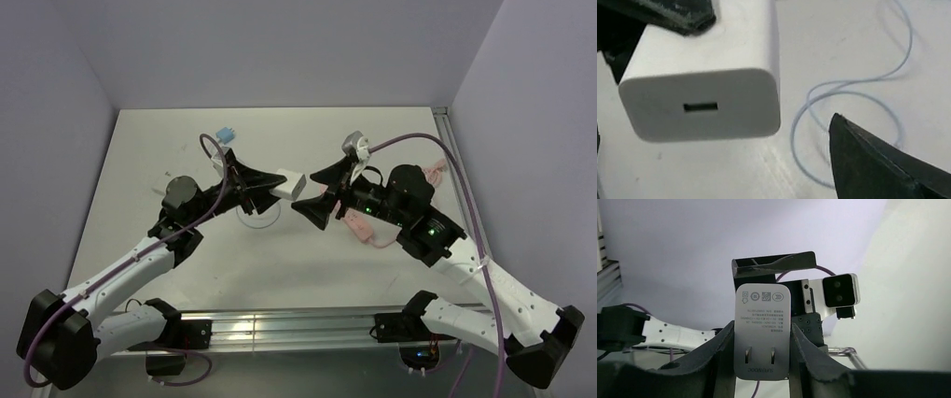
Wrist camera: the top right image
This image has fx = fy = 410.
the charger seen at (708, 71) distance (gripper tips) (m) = 0.028
